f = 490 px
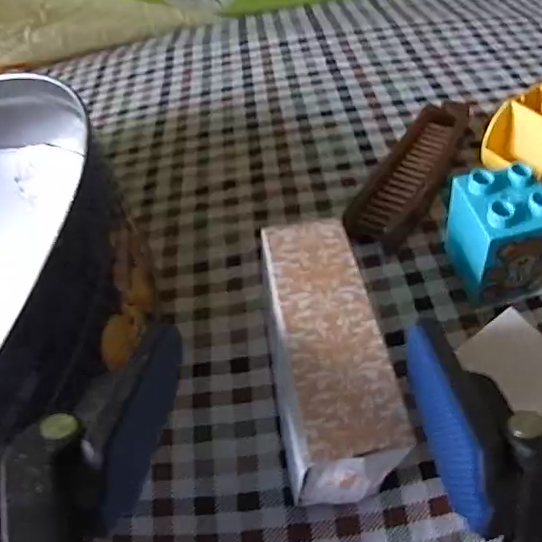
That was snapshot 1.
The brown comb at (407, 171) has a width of 1.1 inches.
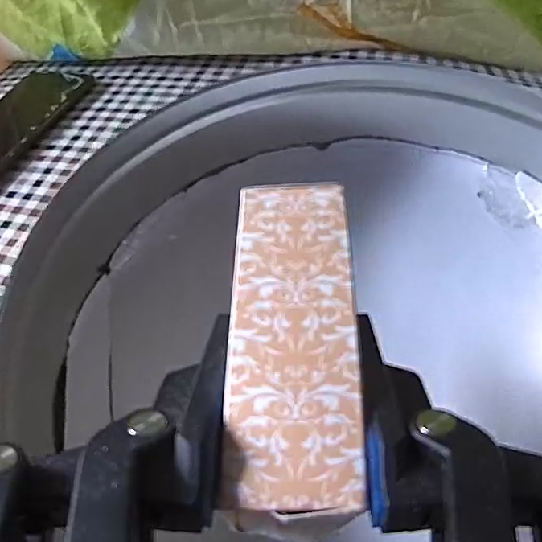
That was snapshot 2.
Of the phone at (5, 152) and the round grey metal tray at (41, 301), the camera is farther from the phone.
